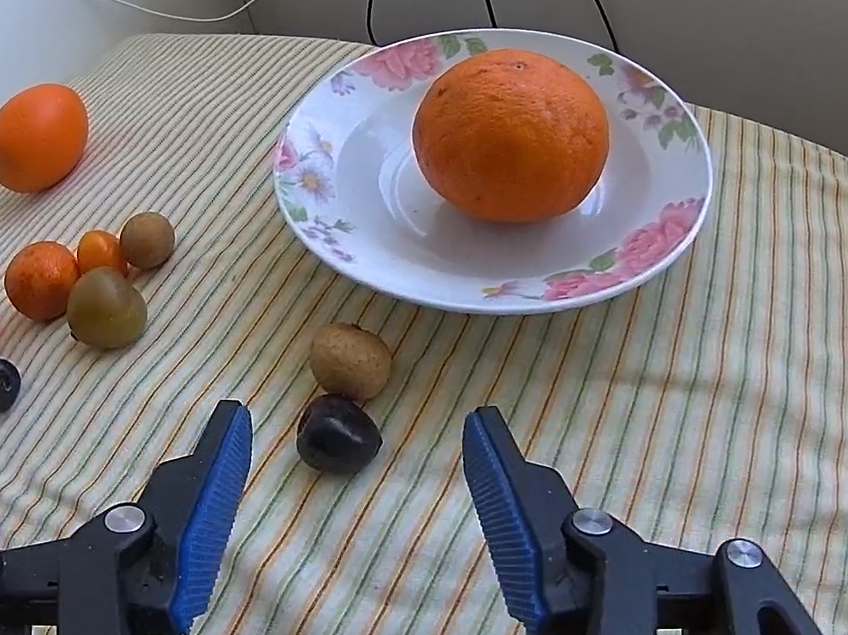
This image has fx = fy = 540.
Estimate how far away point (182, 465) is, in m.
0.09
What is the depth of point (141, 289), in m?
0.23
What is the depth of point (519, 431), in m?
0.16
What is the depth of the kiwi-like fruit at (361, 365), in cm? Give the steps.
Real span ≈ 2.7 cm
Opposite edges: (309, 349), (391, 375)
Span in the image = √((391 - 309)² + (375 - 349)²) = 86 px
Depth = focal length · real span / span in the image = 540 · 2.7 / 86 = 17.0 cm
